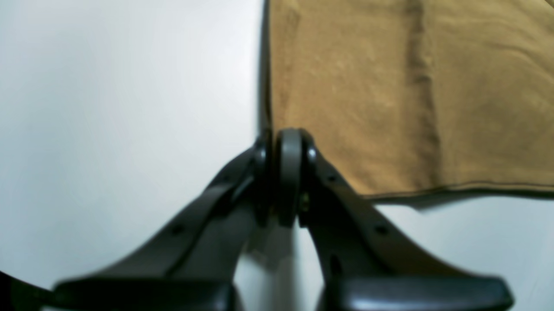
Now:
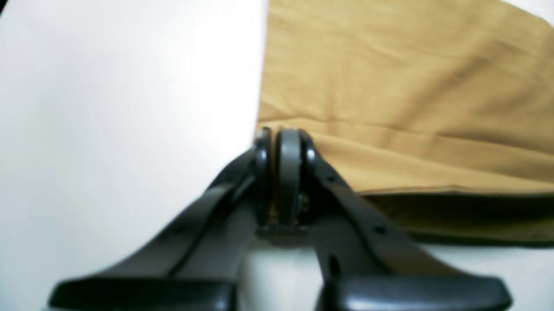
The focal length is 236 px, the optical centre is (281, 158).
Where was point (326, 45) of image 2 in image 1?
out of view
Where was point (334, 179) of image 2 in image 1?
on the gripper
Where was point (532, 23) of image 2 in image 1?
out of view
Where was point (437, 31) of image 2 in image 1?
out of view
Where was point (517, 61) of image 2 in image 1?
out of view
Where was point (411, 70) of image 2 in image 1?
out of view
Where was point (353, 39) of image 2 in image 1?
out of view
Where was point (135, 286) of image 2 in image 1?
on the gripper
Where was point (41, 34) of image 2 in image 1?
out of view
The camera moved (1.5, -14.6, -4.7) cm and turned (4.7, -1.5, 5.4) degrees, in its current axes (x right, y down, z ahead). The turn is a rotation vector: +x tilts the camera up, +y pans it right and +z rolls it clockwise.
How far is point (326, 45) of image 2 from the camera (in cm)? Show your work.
Match in image 1: out of view, so can't triangulate
Estimated depth ≈ 21.1 cm
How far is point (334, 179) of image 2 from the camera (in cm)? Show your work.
Match in image 1: it moves with the camera, so can't triangulate
Estimated depth ≈ 8.9 cm
